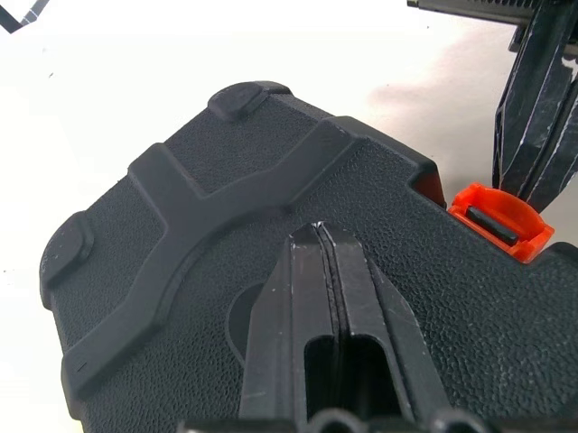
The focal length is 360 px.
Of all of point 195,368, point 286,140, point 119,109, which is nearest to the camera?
point 195,368

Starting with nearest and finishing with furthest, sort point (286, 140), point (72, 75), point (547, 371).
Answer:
point (547, 371) → point (286, 140) → point (72, 75)

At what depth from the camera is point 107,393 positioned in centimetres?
10.5

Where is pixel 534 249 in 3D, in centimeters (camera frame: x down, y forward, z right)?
(0.9, 9.6, 6.7)

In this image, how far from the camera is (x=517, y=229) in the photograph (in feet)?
0.331

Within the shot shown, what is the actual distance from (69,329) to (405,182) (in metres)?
0.127

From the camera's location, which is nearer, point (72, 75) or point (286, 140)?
point (286, 140)

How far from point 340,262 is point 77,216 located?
13.5 cm

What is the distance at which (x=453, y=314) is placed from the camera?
84 mm

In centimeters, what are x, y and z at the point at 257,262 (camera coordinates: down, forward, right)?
(1.4, 10.8, -1.0)

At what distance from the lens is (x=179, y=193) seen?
138mm

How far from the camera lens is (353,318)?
0.062m

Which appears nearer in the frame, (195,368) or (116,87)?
(195,368)

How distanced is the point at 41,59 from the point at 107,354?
43.8 centimetres

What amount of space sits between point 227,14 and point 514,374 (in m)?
0.331

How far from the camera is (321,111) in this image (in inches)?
5.31

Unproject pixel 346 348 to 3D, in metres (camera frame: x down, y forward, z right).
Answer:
(0.023, 0.061, 0.010)

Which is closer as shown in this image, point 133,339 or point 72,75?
point 133,339

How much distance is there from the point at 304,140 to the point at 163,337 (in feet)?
0.257

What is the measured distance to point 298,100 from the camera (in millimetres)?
144

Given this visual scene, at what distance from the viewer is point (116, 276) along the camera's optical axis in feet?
0.440

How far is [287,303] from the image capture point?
65mm
